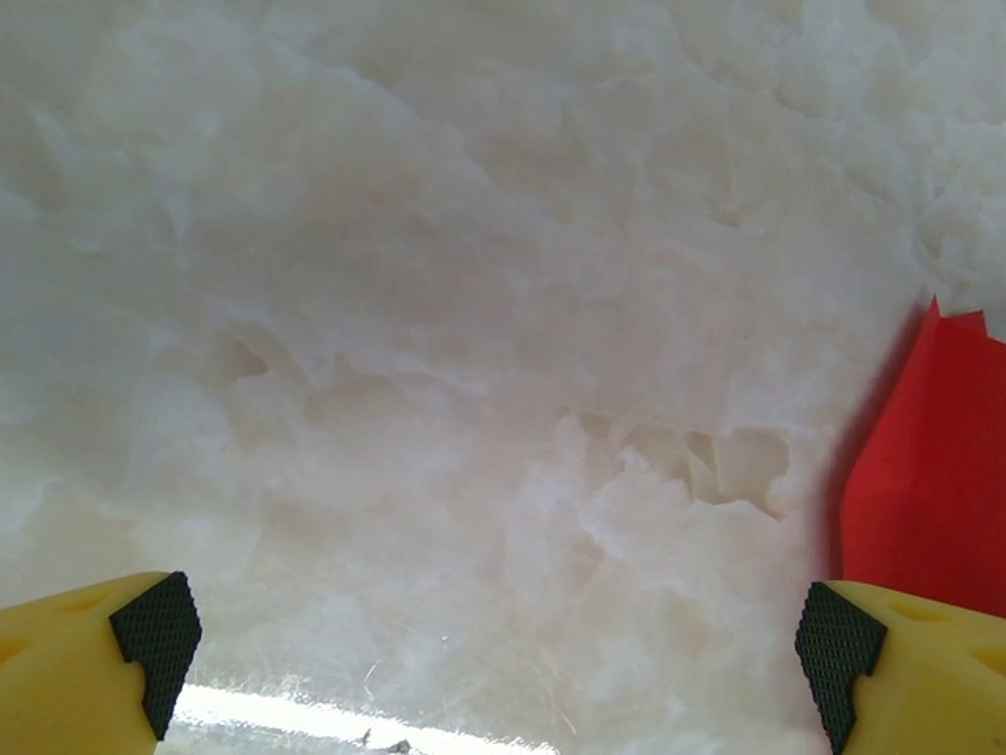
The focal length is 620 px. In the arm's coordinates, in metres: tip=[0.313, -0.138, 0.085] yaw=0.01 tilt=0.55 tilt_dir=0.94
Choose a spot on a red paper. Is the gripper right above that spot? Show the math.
Red paper: at (923, 504)
Going straight down, the gripper lands at: (401, 508)
Error right in the picture ≈ 0.179 m
Error up in the picture ≈ -0.009 m
Picture right, in the arm's axes = (cos(yaw), sin(yaw)) = (cos(0.01), sin(0.01)) = (1.000, 0.010)
Picture up, in the arm's axes = (-sin(yaw), cos(yaw)) = (-0.010, 1.000)
Move = error right × picture right + error up × picture up = 0.179 × (1.000, 0.010) + (-0.009) × (-0.010, 1.000) = (0.179, -0.007) m
New position = tip + move = (0.313, -0.138) + (0.179, -0.007) = (0.492, -0.145) m
Distance to move = √(0.179² + (-0.007)²) = 0.179 m
Lined up (within 0.02 m)? 0.179 ≥ 0.02, so no
